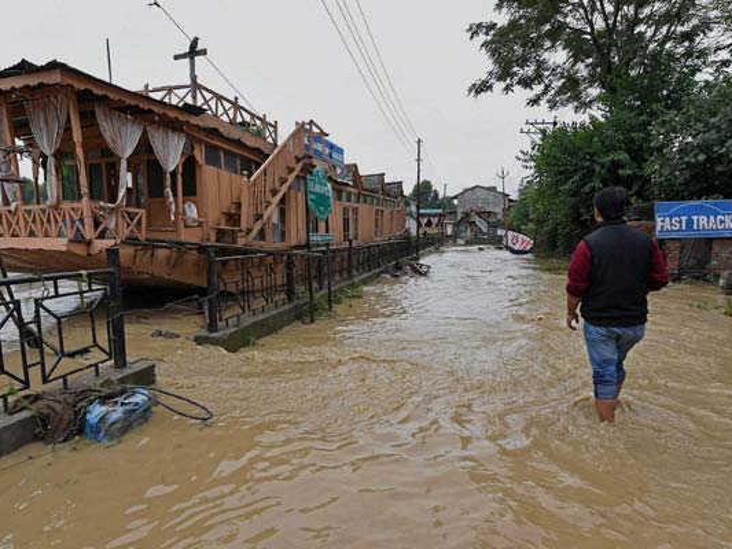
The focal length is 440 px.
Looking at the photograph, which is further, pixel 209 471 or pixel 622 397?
pixel 622 397

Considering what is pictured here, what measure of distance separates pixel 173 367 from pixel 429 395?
2768mm

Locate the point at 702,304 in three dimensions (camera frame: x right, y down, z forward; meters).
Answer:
(6.29, 0.56, 8.68)

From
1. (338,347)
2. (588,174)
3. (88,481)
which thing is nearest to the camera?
(88,481)

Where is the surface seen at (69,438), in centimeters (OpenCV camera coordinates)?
(-208, 115, 291)

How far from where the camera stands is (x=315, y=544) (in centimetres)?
206

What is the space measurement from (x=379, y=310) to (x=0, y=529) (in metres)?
7.25

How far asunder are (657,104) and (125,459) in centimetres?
1714

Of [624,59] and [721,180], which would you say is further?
[624,59]

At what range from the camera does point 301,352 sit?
18.6 ft

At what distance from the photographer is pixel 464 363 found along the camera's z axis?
5190mm

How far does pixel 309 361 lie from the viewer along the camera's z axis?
17.0ft

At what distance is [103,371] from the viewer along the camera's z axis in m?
3.74

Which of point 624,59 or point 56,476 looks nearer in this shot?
point 56,476

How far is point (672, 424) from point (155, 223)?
9.47m

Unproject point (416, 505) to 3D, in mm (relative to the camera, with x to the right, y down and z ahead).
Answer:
(269, 1254, 2391)

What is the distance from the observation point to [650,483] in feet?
8.78

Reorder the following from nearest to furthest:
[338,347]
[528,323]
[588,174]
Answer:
[338,347], [528,323], [588,174]

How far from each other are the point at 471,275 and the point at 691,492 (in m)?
14.3

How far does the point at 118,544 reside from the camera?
2.00 metres

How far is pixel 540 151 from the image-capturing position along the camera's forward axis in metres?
17.2

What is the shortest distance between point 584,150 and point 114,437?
1632cm

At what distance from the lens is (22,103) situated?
684cm
